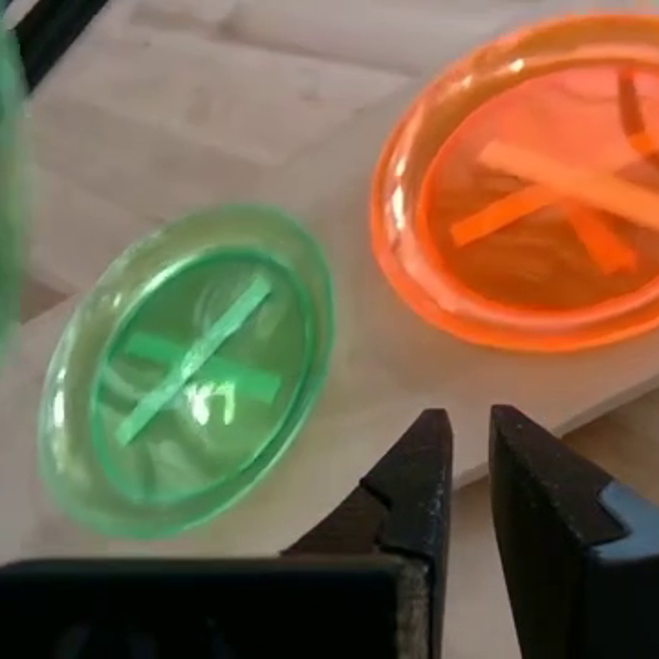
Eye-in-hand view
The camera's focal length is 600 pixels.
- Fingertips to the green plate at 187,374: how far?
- 20.9 cm
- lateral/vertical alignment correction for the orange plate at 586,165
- Right 5.9 cm / up 3.3 cm
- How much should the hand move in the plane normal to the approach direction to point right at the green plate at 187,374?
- Left 11.8 cm / down 6.3 cm
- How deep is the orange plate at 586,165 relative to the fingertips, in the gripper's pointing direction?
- 15.3 cm
